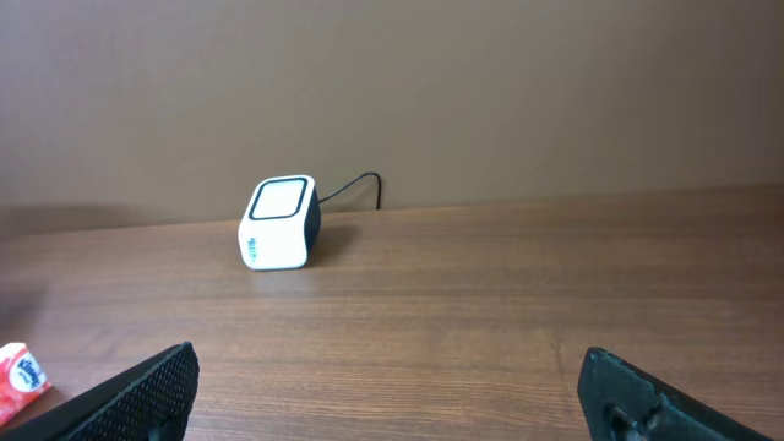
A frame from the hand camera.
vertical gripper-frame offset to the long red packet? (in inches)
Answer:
7.9 inches down
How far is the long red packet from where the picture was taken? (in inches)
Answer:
13.7 inches
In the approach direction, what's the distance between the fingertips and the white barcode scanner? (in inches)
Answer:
15.2 inches
